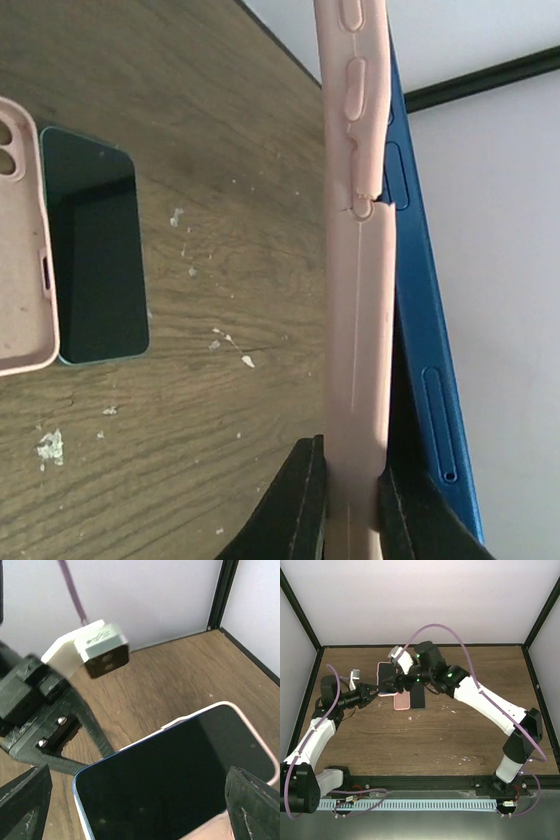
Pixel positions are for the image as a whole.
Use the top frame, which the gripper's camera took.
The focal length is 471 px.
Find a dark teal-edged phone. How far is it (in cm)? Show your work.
Location: (93, 245)
Edge pixels: (85, 137), (106, 360)
Size in the image = √((106 − 85)² + (360 − 137)²) = 224 px
True size ≈ 14.7 cm
Distance from the camera = focal length × true size / size in the image = 471 × 14.7 / 224 = 30.9 cm
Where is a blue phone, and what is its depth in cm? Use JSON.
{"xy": [428, 347], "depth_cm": 8.4}
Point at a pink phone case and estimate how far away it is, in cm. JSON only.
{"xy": [354, 299], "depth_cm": 7.5}
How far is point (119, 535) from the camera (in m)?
0.29
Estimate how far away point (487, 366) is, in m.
0.82
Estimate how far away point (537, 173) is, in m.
0.81
